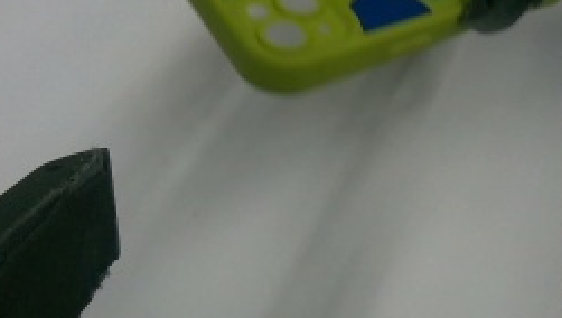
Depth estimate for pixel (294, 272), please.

It's 8.2 inches away.

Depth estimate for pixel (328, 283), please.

It's 8.1 inches away.

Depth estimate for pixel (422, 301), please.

It's 8.0 inches away.

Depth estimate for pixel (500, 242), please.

It's 8.6 inches away.

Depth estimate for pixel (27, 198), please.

It's 2.9 inches away.

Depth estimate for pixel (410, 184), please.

It's 9.2 inches away.

